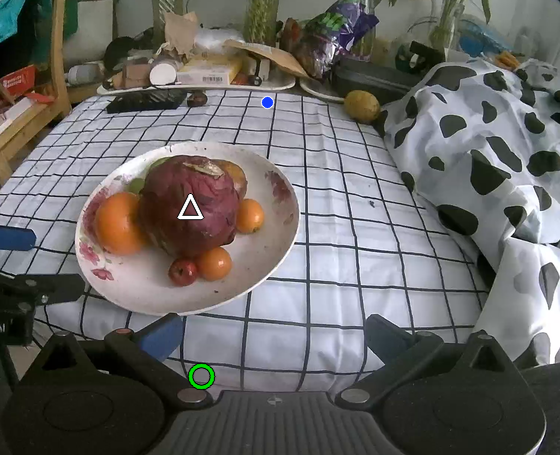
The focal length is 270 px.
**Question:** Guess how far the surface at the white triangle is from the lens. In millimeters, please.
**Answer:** 170 millimeters.

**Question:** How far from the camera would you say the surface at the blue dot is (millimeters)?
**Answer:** 448 millimeters.

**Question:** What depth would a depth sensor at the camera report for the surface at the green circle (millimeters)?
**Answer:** 177 millimeters.

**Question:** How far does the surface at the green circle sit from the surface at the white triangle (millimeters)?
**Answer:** 123 millimeters.

